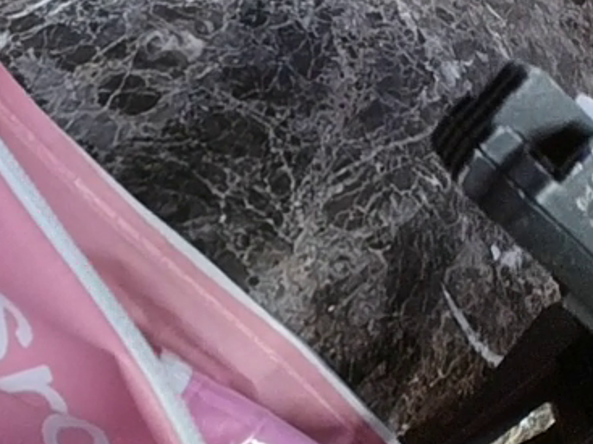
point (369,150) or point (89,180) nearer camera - Point (89,180)
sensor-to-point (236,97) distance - 7.2 inches
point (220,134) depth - 7.0 inches
